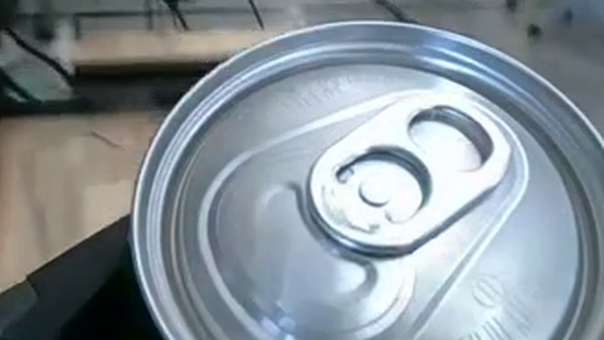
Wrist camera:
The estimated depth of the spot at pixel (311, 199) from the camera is 7.3 centimeters.
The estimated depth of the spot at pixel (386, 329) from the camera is 6.9 centimeters.
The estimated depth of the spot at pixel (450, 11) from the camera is 335.5 centimeters.
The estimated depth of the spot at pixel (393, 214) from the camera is 7.3 centimeters.
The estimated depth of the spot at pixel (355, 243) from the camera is 7.1 centimeters.
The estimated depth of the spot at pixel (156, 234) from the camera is 7.4 centimeters.
